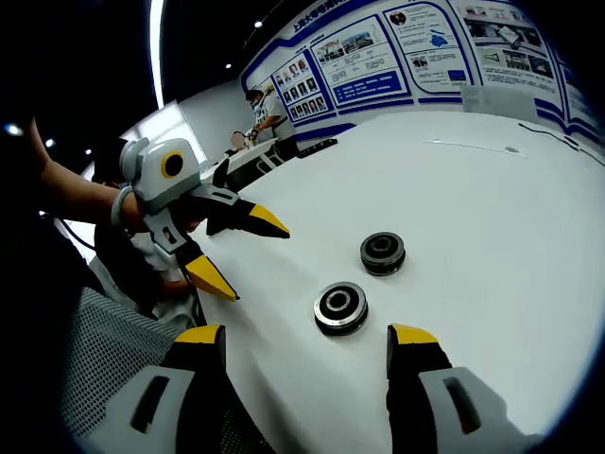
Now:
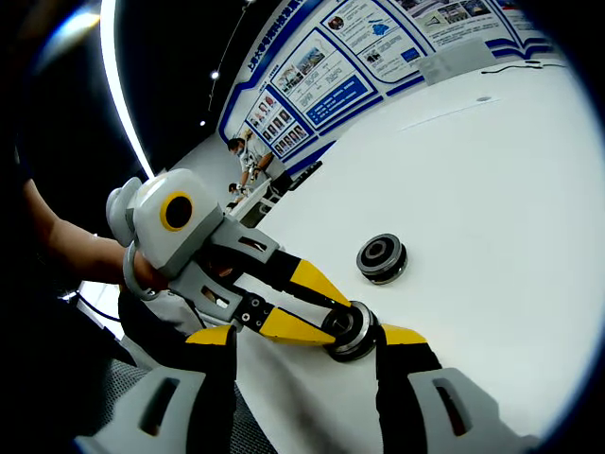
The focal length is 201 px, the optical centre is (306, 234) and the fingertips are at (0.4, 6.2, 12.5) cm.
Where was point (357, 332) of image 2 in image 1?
[351, 312]
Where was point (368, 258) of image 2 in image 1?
[372, 249]
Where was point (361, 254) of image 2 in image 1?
[366, 244]
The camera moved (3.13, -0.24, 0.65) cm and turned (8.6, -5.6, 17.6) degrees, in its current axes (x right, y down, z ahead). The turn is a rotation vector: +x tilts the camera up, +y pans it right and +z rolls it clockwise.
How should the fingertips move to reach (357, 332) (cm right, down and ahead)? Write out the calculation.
Match in image 1: (351, 312)
Lens distortion: significant, but it mostly cancels in the depth
Corrected for the turn = (351, 312) rotated by (-8.6, 5.6, -17.6) degrees = (405, 329)
Parallax in x = 405 - 357 = 48 px
Pixels from centre = 405 - 306 = 99 px
Depth = (focal length · move right - pixels from centre · move ahead) / parallax = (201 · 3.13 - 99 · 0.65) / 48 = (629.13 - 64.35) / 48 = 564.78 / 48 = 11.8 cm
Right of the camera ≈ 3.4 cm
Down from the camera ≈ 6.4 cm
From the fingertips = (right, down, depth) - fingertips = (3.4, 6.4, 11.8) - (0.4, 6.2, 12.5) = (3.0, 0.2, -0.7) cm
Is that point where the fingertips would close? maybe
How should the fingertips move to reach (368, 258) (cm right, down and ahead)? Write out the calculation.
Match in image 1: (372, 249)
Lens distortion: small
Corrected for the turn = (372, 249) rotated by (-8.6, 5.6, -17.6) degrees = (402, 255)
Parallax in x = 402 - 368 = 34 px
Pixels from centre = 402 - 306 = 96 px
Depth = (focal length · move right - pixels from centre · move ahead) / parallax = (201 · 3.13 - 96 · 0.65) / 34 = (629.13 - 62.4) / 34 = 566.73 / 34 = 16.7 cm
Right of the camera ≈ 5.3 cm
Down from the camera ≈ 2.1 cm
From the fingertips = (right, down, depth) - fingertips = (5.3, 2.1, 16.7) - (0.4, 6.2, 12.5) = (4.9, -4.1, 4.2) cm
Is that point where the fingertips would close? no
